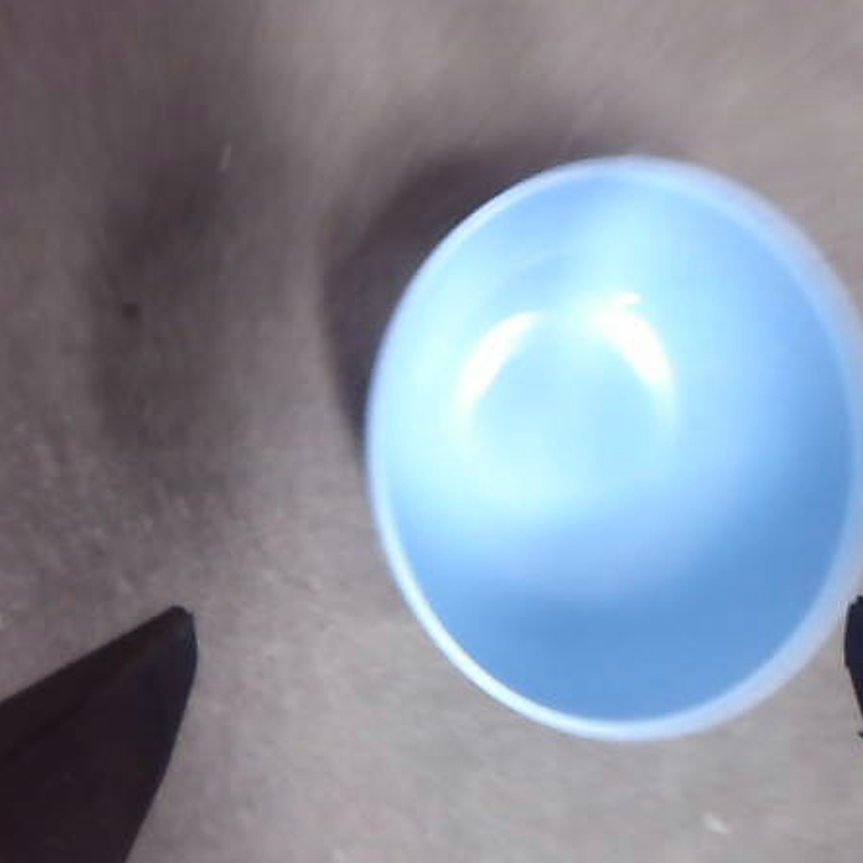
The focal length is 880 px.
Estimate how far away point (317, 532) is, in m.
0.24
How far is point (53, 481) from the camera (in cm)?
21.9
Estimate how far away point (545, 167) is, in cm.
26.9
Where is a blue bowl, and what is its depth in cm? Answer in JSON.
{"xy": [623, 404], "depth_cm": 26.2}
